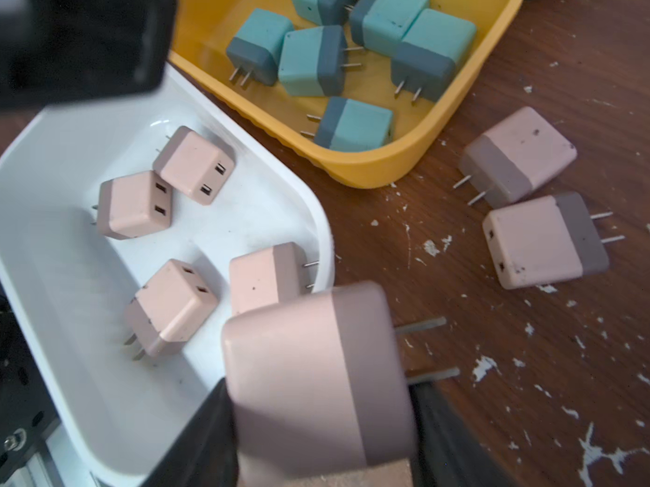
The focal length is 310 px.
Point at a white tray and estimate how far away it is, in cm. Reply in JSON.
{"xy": [73, 274], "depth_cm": 23.6}
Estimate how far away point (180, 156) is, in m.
0.240
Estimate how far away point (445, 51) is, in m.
0.214
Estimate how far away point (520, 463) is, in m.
0.161
